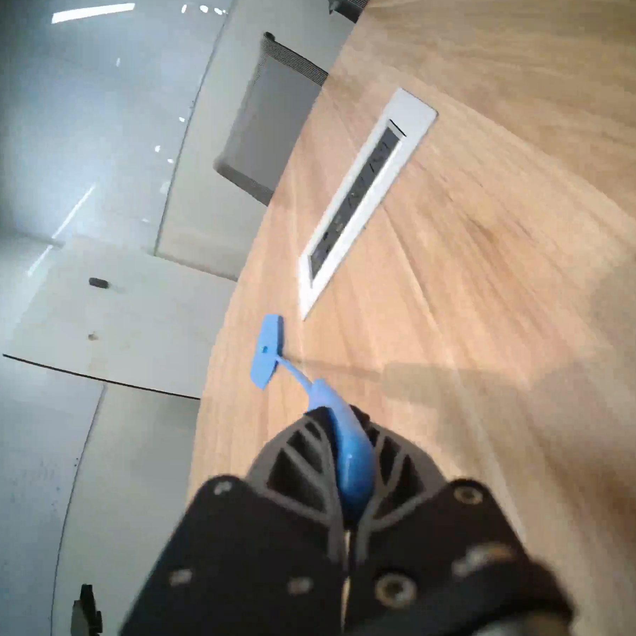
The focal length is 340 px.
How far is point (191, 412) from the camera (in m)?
2.294
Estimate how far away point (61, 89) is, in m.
1.866
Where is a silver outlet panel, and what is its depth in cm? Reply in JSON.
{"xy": [366, 195], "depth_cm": 33.3}
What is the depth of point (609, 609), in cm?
7.9
